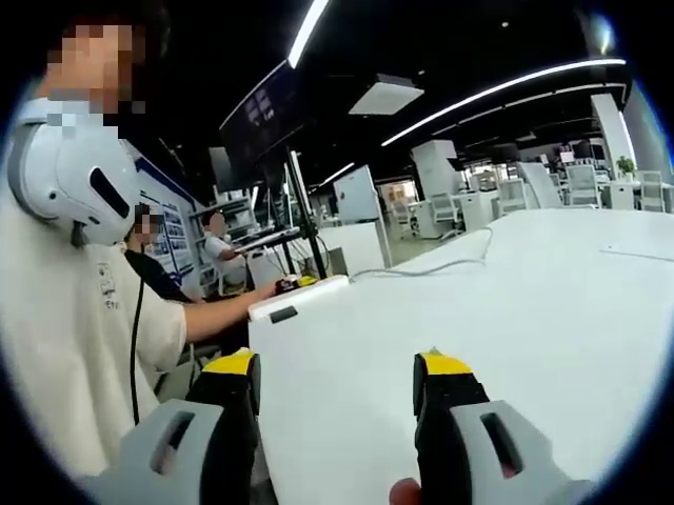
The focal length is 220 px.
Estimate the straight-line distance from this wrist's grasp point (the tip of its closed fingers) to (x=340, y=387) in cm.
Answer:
9.4

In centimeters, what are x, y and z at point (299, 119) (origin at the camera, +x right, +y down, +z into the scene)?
(-14.1, -52.6, 72.7)

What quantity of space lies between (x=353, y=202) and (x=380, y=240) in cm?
61.5

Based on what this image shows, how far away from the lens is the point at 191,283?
3.203 m

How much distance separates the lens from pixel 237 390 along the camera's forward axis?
0.072m

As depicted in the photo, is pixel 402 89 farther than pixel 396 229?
No

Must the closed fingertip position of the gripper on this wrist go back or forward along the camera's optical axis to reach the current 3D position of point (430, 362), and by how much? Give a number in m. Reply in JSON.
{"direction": "back", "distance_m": 0.043}

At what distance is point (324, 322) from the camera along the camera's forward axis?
0.336 m

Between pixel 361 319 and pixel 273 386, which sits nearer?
pixel 273 386

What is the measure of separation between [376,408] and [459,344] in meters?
0.111

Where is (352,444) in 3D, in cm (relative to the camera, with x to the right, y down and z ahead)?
(1.2, 13.9, 11.9)

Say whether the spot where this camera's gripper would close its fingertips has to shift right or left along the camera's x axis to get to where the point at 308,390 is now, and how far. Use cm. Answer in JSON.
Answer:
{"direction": "left", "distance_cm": 4.0}

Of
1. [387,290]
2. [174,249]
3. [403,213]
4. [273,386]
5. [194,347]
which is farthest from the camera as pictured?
[403,213]

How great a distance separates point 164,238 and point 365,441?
3.463m

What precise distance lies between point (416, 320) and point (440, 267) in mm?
184

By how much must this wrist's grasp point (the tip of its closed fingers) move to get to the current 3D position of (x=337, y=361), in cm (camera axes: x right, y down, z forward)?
(-1.0, 6.4, 10.3)

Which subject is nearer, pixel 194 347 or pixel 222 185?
pixel 194 347

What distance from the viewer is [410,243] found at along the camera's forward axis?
165.61 inches

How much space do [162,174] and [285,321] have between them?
3.982 meters

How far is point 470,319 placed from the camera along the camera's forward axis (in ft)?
0.747

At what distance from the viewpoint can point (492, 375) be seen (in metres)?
0.135

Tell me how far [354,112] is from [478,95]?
2349 millimetres

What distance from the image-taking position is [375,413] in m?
0.145

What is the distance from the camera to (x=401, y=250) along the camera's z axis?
383.2 centimetres

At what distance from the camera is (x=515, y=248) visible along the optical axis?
0.378 m

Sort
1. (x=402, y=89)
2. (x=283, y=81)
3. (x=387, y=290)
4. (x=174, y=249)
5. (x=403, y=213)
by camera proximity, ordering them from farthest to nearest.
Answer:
1. (x=403, y=213)
2. (x=174, y=249)
3. (x=402, y=89)
4. (x=283, y=81)
5. (x=387, y=290)

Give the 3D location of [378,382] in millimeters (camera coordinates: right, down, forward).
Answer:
(40, 119, 182)
